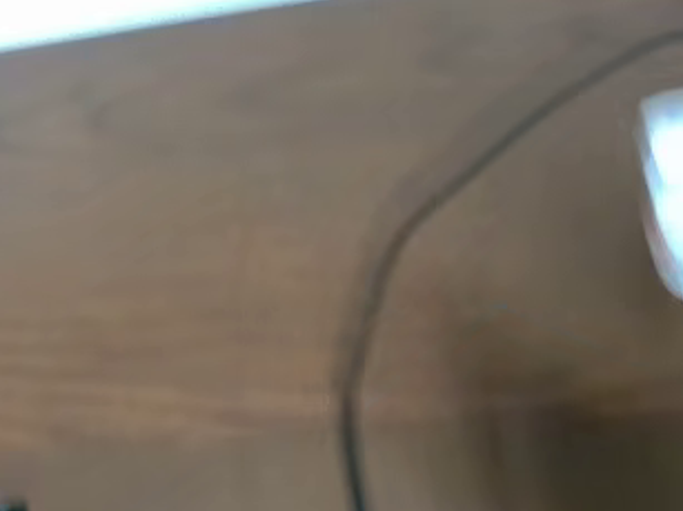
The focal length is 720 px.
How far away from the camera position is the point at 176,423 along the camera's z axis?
0.350 meters

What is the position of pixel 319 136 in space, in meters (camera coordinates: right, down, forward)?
(-0.014, -0.074, 0.457)

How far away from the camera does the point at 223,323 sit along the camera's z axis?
15.03 inches

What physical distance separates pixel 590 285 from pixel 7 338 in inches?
12.42

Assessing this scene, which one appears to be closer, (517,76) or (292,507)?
(292,507)

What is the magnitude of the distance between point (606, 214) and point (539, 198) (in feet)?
0.118

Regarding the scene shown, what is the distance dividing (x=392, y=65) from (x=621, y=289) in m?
0.224

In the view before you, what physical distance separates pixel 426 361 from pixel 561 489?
0.280 ft

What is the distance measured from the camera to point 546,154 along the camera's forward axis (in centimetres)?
40.9

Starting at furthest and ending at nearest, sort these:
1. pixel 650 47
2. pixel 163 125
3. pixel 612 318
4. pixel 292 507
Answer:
pixel 163 125 → pixel 650 47 → pixel 612 318 → pixel 292 507

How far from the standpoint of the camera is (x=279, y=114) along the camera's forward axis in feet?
1.565

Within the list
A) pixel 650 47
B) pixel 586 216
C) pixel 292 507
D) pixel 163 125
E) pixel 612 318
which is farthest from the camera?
pixel 163 125

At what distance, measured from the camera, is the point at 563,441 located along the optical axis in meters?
0.306

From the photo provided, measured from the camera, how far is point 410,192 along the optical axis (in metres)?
0.412

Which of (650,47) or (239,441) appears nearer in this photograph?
(239,441)

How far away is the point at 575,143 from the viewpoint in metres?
0.409

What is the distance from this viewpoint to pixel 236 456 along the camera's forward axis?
333mm

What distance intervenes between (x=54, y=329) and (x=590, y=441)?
11.29 inches

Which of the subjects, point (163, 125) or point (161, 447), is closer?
point (161, 447)

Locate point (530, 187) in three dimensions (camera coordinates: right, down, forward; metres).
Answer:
(0.104, -0.037, 0.396)

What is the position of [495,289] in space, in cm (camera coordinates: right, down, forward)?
(7.7, 1.7, 36.0)

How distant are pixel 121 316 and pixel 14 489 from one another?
102 millimetres

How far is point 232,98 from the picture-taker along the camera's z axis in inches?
19.56
